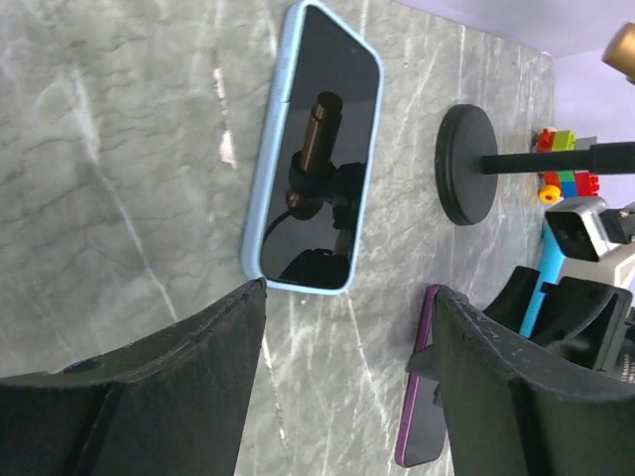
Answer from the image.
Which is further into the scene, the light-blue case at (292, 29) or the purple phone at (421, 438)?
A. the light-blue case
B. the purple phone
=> B
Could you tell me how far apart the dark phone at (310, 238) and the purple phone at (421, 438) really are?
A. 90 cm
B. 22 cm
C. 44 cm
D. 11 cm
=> B
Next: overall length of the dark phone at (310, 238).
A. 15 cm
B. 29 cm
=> A
